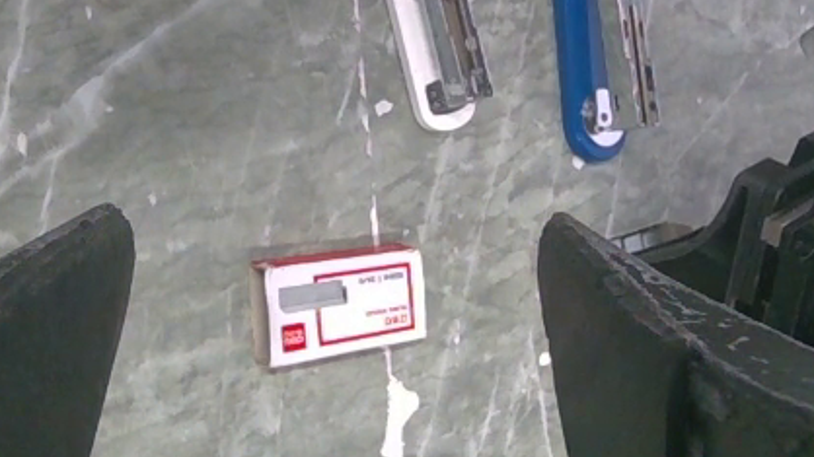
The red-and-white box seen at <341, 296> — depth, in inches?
12.7 inches.
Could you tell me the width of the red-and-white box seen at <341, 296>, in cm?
3.9 centimeters.
